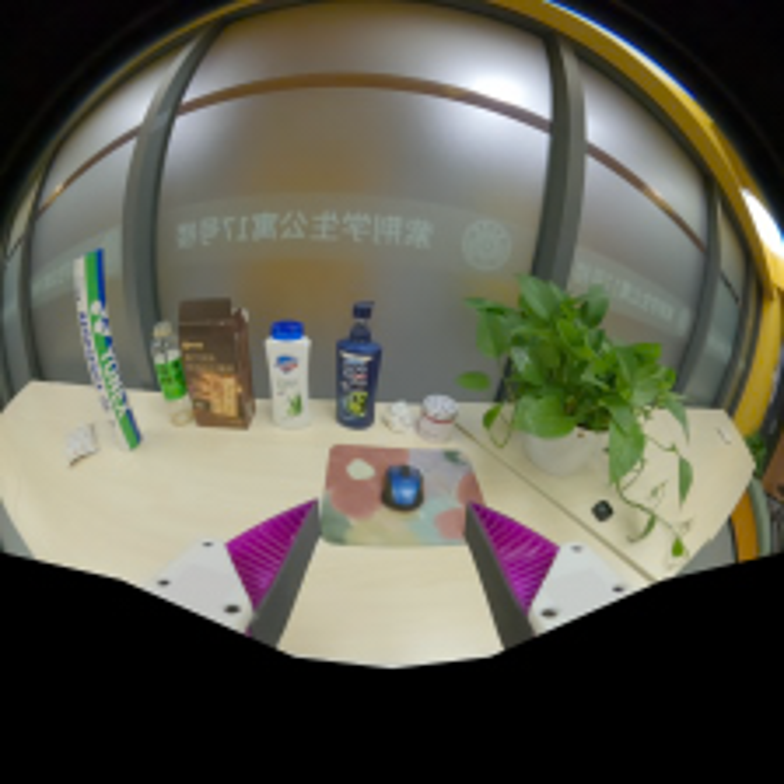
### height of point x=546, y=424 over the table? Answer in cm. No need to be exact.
Its height is 17cm.

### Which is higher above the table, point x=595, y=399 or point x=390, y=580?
Point x=595, y=399 is higher.

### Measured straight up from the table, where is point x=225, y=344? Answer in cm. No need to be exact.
It's 18cm up.

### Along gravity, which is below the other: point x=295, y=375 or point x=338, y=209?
Point x=295, y=375 is lower.

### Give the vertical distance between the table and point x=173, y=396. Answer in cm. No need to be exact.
Its height is 7cm.

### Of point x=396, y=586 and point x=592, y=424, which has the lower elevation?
It's point x=396, y=586.

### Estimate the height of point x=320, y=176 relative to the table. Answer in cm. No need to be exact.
Its height is 48cm.

